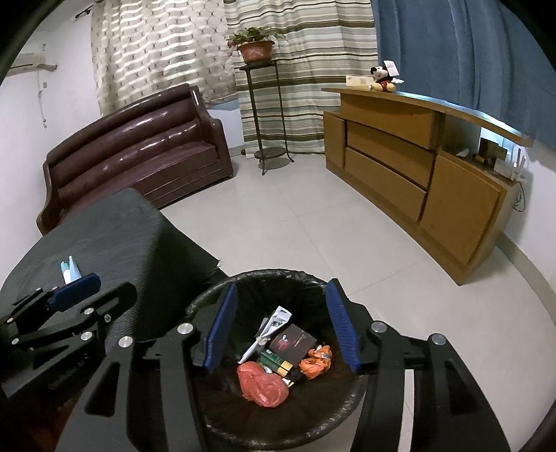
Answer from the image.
Would you say the surface at 341,65 sits under 70 cm away from the camera? Reply YES or NO.
Answer:
NO
closer one? the surface at 218,238 / the surface at 194,88
Answer:
the surface at 218,238
In three-dimensional space, how far apart are the surface at 320,331 and the surface at 194,88? No need to be exact.
Answer:
around 218 cm
i need the depth for the surface at 326,319
No need to be exact.
Answer:
around 27 cm
Please tell me whether the surface at 132,178 or the surface at 310,355 is farther from the camera.
Answer:
the surface at 132,178
